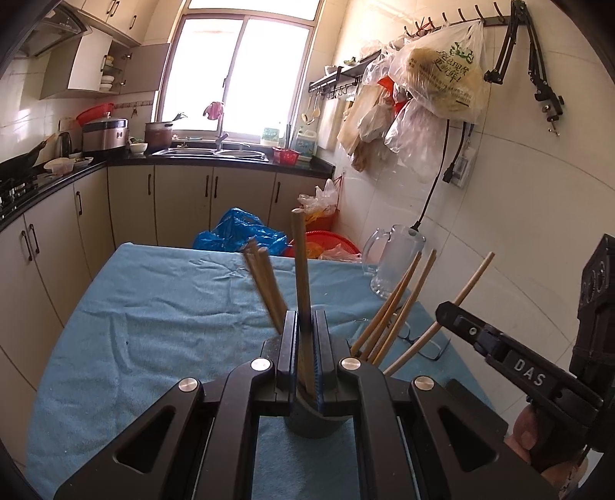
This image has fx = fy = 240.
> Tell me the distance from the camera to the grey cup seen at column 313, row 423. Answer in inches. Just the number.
7.5
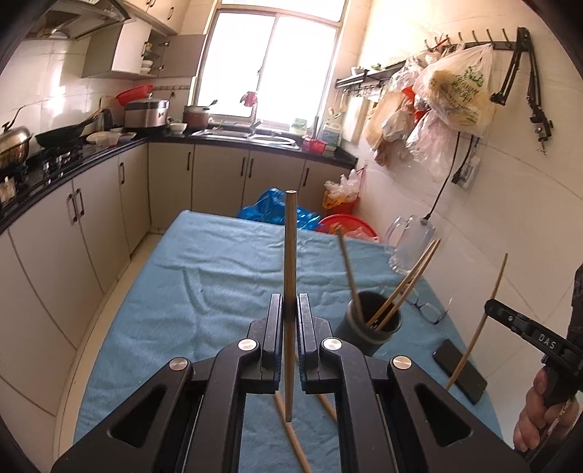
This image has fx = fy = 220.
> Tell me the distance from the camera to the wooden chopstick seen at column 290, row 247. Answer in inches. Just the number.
4.3
